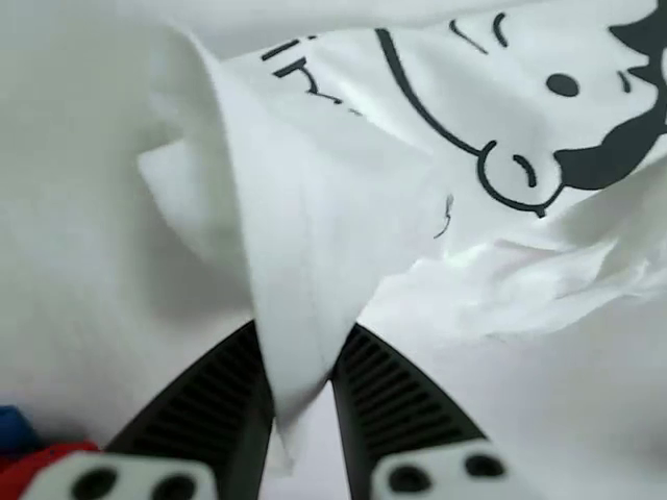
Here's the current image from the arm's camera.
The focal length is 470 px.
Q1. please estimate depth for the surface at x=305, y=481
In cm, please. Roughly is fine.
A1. 25 centimeters

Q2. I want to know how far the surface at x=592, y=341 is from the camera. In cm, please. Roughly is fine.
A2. 21 centimeters

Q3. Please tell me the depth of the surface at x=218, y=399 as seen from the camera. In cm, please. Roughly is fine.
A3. 9 centimeters

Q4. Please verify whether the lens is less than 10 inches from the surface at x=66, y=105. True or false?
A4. true

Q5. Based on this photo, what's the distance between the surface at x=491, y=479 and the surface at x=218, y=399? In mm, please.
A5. 51 millimeters

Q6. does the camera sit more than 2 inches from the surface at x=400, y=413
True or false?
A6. true

